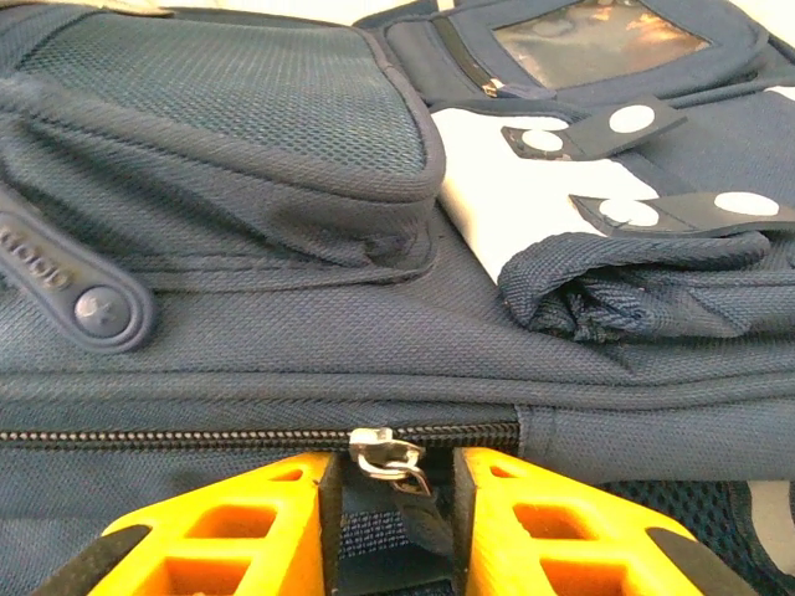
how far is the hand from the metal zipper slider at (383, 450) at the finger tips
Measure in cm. 0.9 cm, roughly.
